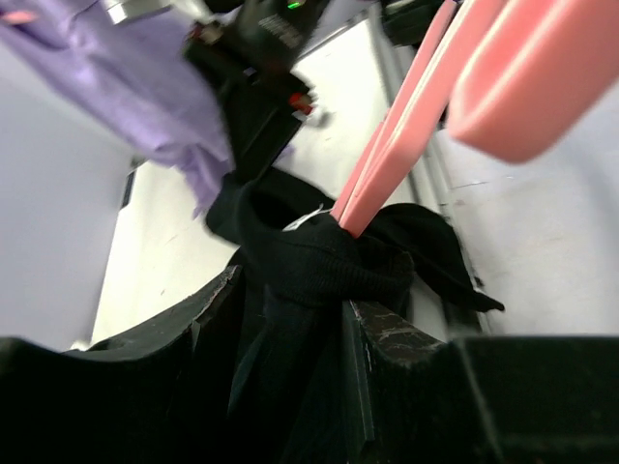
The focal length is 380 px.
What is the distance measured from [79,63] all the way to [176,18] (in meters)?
0.180

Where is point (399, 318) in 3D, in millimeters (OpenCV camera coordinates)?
(24, 21, 95)

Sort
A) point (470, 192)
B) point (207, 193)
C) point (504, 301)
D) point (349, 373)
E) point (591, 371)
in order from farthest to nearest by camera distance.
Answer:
point (207, 193) > point (470, 192) > point (504, 301) > point (349, 373) > point (591, 371)

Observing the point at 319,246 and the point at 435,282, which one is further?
the point at 435,282

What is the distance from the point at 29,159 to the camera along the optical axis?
0.803 meters

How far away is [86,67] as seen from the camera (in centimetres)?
47.4

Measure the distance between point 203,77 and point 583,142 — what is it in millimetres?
383

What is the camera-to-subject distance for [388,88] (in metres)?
0.579

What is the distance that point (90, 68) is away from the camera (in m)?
0.467

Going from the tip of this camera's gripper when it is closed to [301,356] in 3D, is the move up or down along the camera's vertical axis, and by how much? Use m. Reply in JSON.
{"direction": "down", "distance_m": 0.021}

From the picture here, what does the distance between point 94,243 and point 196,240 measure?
0.323 m

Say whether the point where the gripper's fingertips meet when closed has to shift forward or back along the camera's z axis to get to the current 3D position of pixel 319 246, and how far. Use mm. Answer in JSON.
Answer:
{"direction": "back", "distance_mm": 24}

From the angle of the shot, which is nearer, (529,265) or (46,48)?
(529,265)

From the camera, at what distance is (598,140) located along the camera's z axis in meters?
0.383

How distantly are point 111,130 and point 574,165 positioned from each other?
0.688 metres

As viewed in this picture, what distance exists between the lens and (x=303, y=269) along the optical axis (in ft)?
0.414

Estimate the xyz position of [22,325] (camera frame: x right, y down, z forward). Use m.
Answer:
(-0.524, 0.168, 0.704)

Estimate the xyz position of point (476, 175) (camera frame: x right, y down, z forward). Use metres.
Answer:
(0.204, -0.070, 0.442)

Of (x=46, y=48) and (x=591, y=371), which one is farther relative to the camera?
(x=46, y=48)

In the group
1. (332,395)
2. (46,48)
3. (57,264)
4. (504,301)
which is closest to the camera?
(332,395)

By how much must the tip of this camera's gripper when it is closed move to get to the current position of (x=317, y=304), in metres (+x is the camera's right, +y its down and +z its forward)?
(0.010, 0.006, -0.026)

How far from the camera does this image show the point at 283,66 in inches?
10.56

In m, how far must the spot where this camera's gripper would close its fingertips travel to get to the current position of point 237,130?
0.173

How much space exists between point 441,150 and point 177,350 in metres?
0.476

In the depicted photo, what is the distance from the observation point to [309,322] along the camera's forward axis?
12.2 cm

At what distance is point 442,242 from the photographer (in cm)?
39.5

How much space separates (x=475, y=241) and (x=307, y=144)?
326mm
